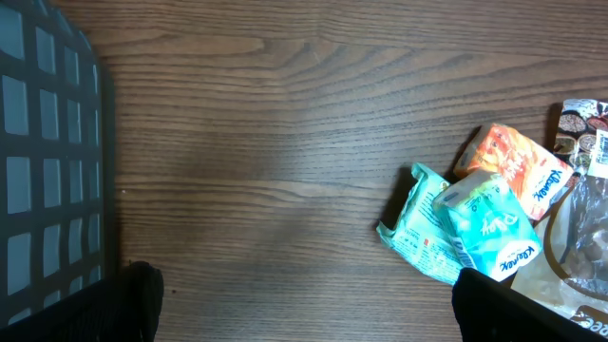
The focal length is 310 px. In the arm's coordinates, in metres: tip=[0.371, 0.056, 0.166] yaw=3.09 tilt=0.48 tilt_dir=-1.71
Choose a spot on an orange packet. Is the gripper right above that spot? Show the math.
Orange packet: pixel (503, 152)
Spot straight below the gripper: (294, 214)
Gap right in the image ~ 0.170 m
Gap up in the image ~ 0.055 m
Image right, in the arm's axes = (cos(yaw), sin(yaw)) = (cos(3.09), sin(3.09)) = (-0.999, 0.052)
Image up, in the arm's axes = (-sin(yaw), cos(yaw)) = (-0.052, -0.999)
Move = gap right * image right + gap up * image up = 0.170 * (-0.999, 0.052) + 0.055 * (-0.052, -0.999) = (-0.173, -0.046) m
Target = tip + move = (0.371, 0.056) + (-0.173, -0.046) = (0.198, 0.010) m
Distance to move = sqrt((-0.173)**2 + (-0.046)**2) = 0.179 m
Lined up (within 0.02 m)? 0.179 >= 0.02, so no
